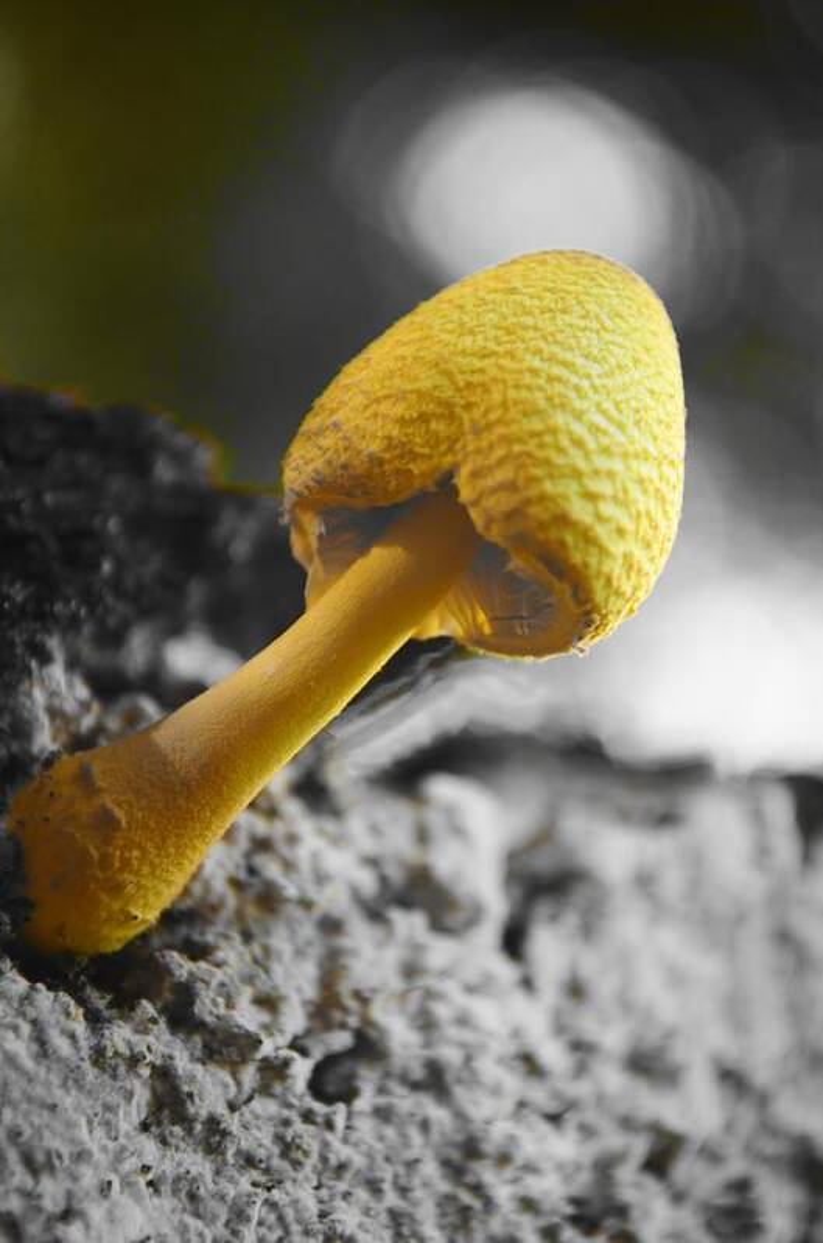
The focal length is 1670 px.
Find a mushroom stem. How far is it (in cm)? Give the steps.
Position in the image: (221, 744)
Edge pixels: (25, 931), (469, 520)
Size in pixels = sqrt((469 - 25)^2 + (931 - 520)^2) = 605 px
Physical size: about 3.6 cm
Depth = focal length * physical size / size in pixels = 1670 * 3.6 / 605 = 9.9 cm
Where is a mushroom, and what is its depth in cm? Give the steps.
Position in the image: (397, 551)
Edge pixels: (24, 931), (658, 302)
Size in pixels = sqrt((658 - 24)^2 + (931 - 302)^2) = 893 px
Physical size: about 5.2 cm
Depth = focal length * physical size / size in pixels = 1670 * 5.2 / 893 = 9.7 cm
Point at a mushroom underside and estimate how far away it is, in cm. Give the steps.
Position in the image: (469, 602)
Edge pixels: (291, 521), (584, 633)
Size in pixels = sqrt((584 - 291)^2 + (633 - 521)^2) = 314 px
Physical size: about 1.9 cm
Depth = focal length * physical size / size in pixels = 1670 * 1.9 / 314 = 10.1 cm
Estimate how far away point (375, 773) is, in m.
0.13
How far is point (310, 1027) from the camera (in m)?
0.11
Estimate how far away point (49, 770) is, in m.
0.10
